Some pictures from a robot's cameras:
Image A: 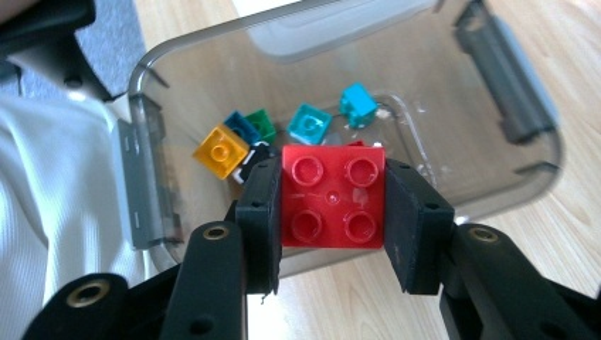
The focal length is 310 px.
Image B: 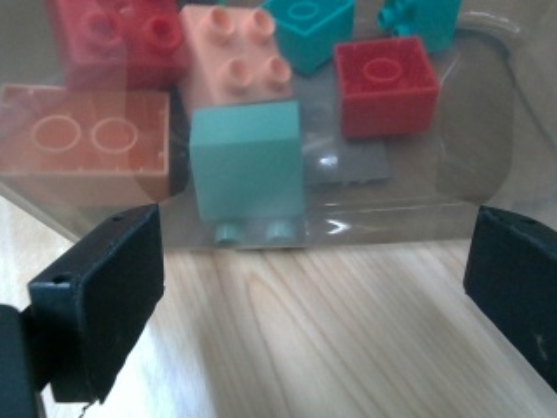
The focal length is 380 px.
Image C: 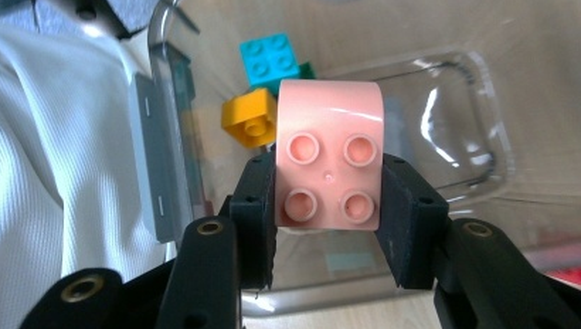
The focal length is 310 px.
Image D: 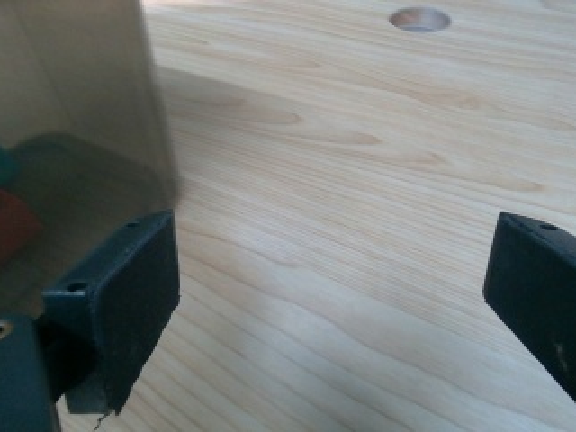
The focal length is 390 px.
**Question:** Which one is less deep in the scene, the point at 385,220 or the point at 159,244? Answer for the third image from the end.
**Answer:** the point at 159,244

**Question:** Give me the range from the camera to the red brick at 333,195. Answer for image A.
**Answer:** 10.5 centimetres

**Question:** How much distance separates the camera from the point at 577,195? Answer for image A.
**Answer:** 28.6 centimetres

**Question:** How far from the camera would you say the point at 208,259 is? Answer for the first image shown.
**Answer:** 6.2 centimetres

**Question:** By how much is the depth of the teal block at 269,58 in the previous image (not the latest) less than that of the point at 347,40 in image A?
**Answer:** 15.2 centimetres

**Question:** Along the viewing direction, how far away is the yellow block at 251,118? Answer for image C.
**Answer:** 18.4 centimetres

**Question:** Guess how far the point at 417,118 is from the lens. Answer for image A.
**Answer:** 31.5 centimetres

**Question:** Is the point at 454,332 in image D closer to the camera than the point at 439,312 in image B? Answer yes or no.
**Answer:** no

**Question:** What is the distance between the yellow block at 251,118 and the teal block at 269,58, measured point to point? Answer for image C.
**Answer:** 4.1 centimetres

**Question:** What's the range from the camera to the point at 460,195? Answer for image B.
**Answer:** 11.4 centimetres

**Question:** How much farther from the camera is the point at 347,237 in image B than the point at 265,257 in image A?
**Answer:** 4.5 centimetres

